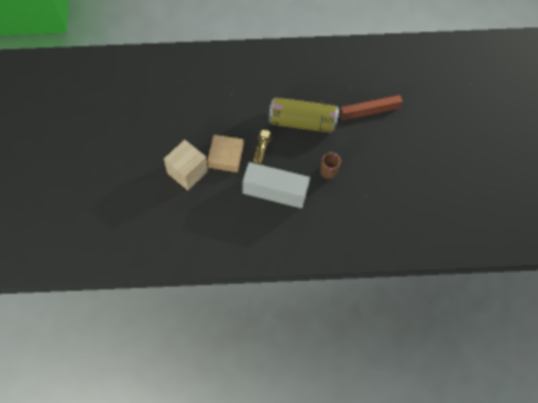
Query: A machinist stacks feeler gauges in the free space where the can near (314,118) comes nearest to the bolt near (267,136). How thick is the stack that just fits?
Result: 21 millimeters
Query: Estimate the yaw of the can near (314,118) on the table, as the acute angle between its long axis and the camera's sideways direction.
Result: 9 degrees
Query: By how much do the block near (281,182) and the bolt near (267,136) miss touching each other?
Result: 22 millimeters
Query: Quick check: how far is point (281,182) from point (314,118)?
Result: 161 millimeters
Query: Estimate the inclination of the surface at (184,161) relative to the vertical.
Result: 89 degrees
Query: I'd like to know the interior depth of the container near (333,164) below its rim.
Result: 38 millimeters
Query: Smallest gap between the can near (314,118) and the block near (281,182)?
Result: 115 millimeters
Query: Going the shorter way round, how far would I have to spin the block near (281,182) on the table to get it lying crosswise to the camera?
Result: 15 degrees
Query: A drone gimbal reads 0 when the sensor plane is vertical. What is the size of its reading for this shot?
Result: 64 degrees
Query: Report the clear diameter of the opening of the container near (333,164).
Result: 32 millimeters
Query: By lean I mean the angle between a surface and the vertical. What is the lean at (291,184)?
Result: 88 degrees
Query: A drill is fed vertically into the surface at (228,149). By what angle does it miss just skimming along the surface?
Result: 90 degrees
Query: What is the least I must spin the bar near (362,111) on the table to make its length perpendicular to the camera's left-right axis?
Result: 71 degrees
